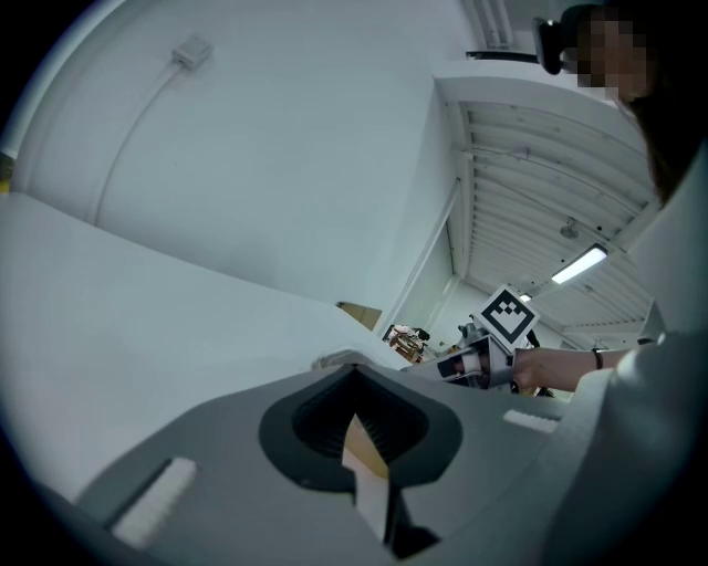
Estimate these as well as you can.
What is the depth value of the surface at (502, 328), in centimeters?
That's 14.4 cm.
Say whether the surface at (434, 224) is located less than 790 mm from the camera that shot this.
No
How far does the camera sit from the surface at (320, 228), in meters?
The camera is 0.679 m from the surface at (320, 228).
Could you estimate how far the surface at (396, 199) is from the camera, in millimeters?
I'd estimate 958 mm.
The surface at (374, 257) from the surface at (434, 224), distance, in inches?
About 39.1 in.
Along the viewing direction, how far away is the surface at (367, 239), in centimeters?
Around 93.1 cm.
